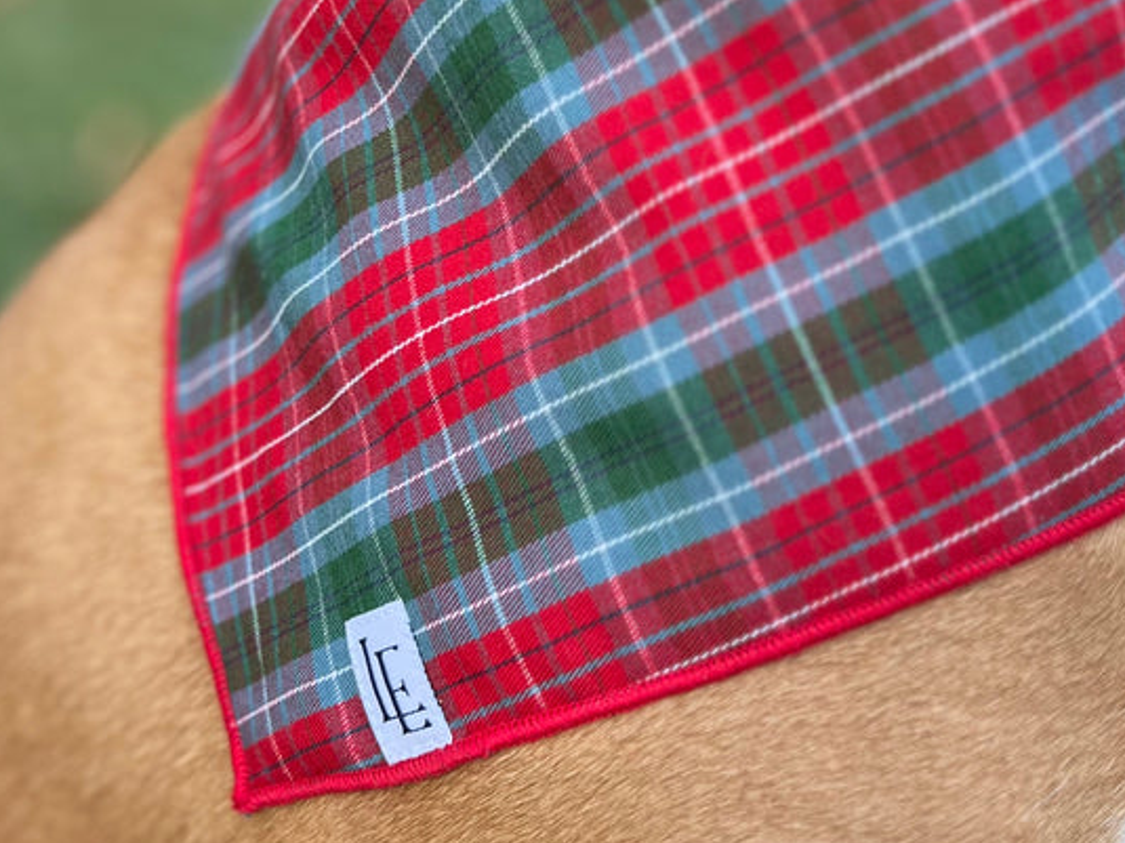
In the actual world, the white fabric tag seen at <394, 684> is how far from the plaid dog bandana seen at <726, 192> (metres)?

0.108 m

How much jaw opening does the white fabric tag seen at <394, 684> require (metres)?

0.012 m

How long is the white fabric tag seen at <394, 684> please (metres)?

0.027 m

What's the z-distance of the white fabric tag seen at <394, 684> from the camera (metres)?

0.566 m

